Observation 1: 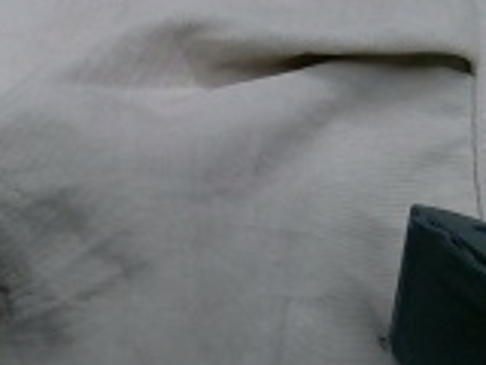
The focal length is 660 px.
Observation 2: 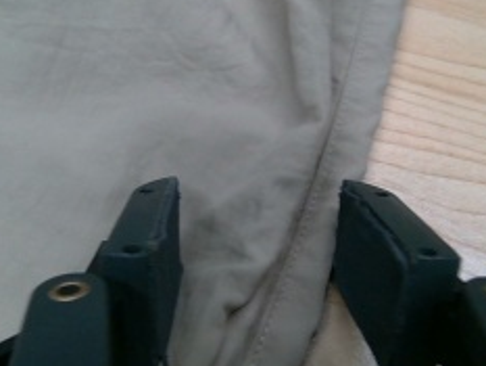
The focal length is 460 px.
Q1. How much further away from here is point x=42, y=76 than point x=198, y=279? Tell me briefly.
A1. Around 42 millimeters deeper.

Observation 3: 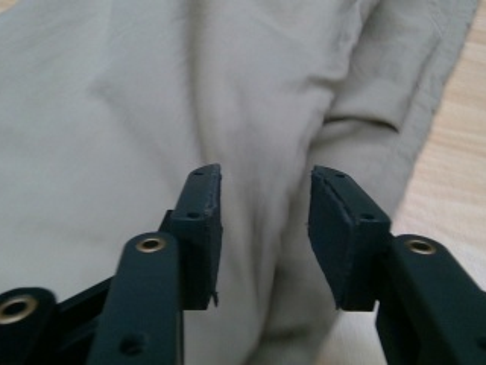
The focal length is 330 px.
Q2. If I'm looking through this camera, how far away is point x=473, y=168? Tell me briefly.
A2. That's 153 millimeters.

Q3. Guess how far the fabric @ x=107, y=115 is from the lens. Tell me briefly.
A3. Approximately 185 millimeters.

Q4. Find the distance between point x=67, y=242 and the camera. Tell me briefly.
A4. I'd estimate 149 millimeters.

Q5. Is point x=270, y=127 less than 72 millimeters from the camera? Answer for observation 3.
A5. no

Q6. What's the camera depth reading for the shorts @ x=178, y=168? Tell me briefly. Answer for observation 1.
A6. It's 102 millimeters away.

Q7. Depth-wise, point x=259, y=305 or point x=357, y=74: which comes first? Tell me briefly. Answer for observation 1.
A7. Point x=259, y=305 is closer.

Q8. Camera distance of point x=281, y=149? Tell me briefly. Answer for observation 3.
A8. It's roughly 160 millimeters from the lens.

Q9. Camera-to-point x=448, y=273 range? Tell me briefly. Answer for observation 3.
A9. Its depth is about 63 millimeters.

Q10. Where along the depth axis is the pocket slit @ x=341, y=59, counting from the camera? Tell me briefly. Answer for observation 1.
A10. The depth is 125 millimeters.

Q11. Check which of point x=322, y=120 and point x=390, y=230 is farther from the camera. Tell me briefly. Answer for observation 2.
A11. The farther one is point x=322, y=120.

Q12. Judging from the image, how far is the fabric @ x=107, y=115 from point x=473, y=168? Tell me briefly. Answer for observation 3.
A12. Just about 189 millimeters.

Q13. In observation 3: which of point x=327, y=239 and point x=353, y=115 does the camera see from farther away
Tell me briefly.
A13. Probably point x=353, y=115.

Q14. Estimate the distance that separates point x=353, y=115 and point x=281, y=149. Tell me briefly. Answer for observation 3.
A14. Roughly 43 millimeters.

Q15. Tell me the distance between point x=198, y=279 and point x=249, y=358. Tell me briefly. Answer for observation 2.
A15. roughly 18 millimeters

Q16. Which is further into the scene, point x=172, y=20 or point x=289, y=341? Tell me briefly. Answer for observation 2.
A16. Point x=172, y=20 is the farther one.

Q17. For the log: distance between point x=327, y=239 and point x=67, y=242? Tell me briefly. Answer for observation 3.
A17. My estimate is 119 millimeters.

